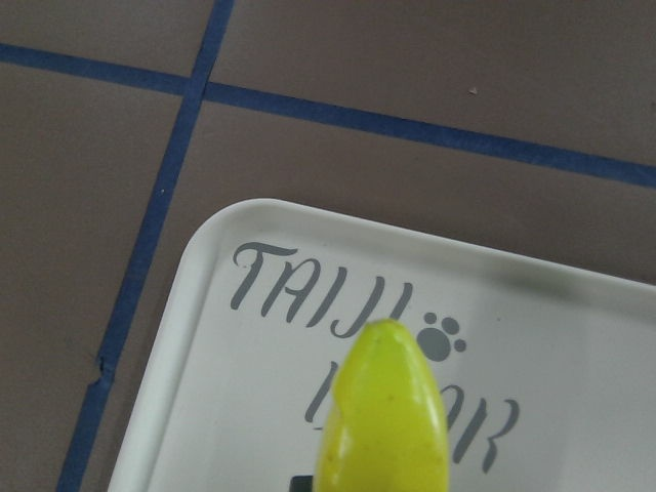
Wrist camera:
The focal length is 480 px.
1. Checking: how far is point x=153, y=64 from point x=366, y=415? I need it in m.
They're about 0.200 meters apart.
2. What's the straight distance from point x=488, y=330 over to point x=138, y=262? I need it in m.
It's about 0.154 meters.
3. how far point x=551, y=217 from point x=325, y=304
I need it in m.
Around 0.104 meters, point to point.
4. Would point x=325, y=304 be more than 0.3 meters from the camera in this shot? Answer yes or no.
No
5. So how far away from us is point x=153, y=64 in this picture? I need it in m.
It's 0.234 meters away.
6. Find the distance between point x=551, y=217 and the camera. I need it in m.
That's 0.204 meters.
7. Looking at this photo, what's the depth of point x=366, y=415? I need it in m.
Roughly 0.119 meters.
